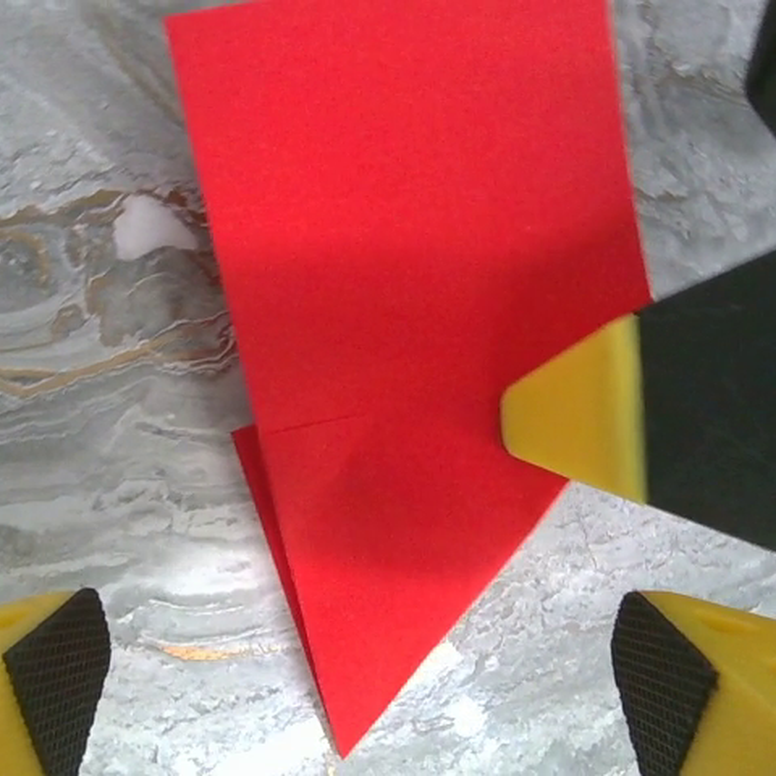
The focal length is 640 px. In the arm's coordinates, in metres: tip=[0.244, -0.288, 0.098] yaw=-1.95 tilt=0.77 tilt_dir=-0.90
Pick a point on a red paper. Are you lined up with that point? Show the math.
Red paper: at (413, 162)
Where the gripper would land, going straight down: (222, 579)
Error right in the image ≈ 0.026 m
Error up in the image ≈ 0.094 m
Image right, in the arm's axes = (cos(yaw), sin(yaw)) = (cos(-1.95), sin(-1.95)) = (-0.370, -0.929)
Image up, in the arm's axes = (-sin(yaw), cos(yaw)) = (0.929, -0.370)
Move = error right × image right + error up × image up = 0.026 × (-0.370, -0.929) + 0.094 × (0.929, -0.370) = (0.078, -0.059) m
Target = tip + move = (0.244, -0.288) + (0.078, -0.059) = (0.322, -0.347) m
Distance to move = √(0.078² + (-0.059)²) = 0.098 m
Lined up (within 0.02 m)? 0.098 ≥ 0.02, so no
